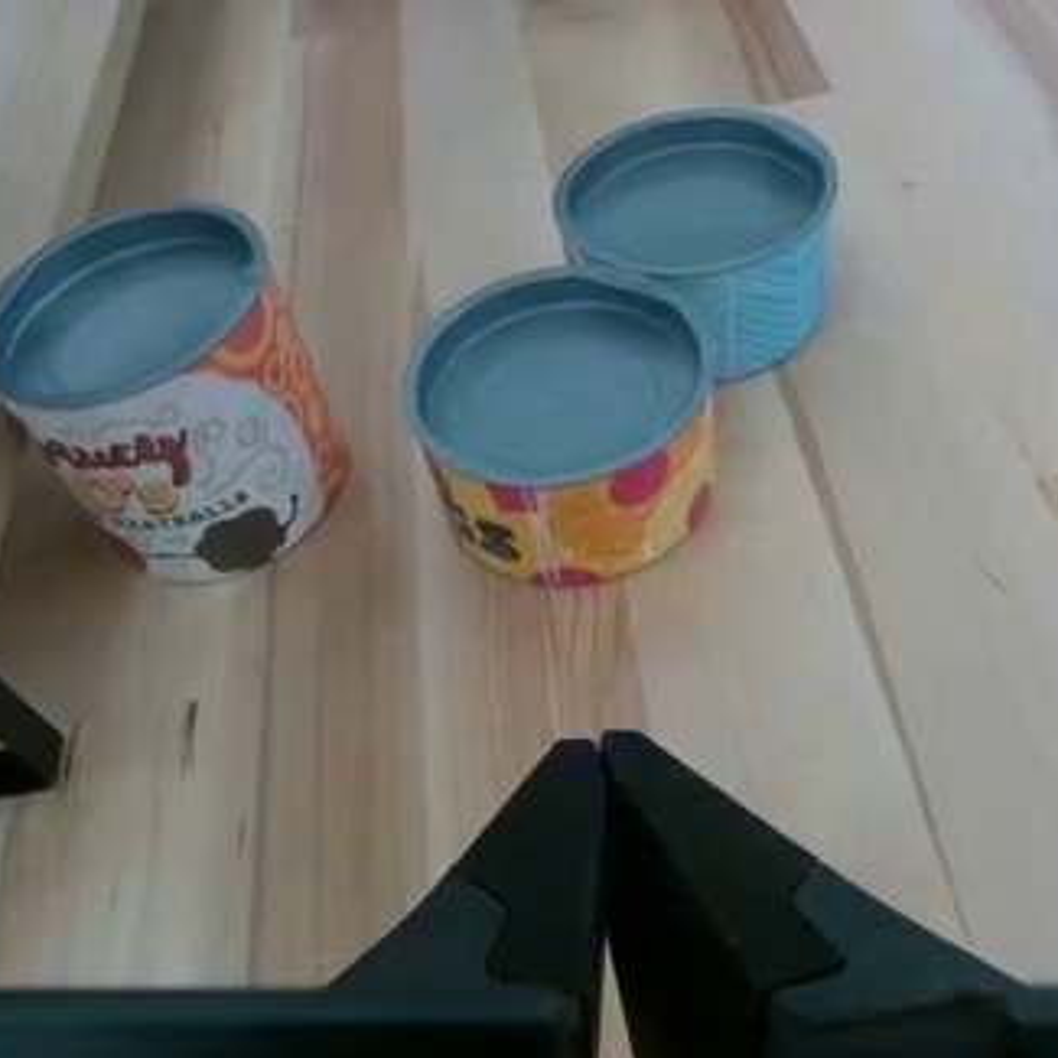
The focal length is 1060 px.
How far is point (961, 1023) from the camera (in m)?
0.038
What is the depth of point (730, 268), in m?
0.227
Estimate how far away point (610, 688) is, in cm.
20.9
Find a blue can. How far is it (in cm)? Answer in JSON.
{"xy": [698, 193], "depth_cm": 25.3}
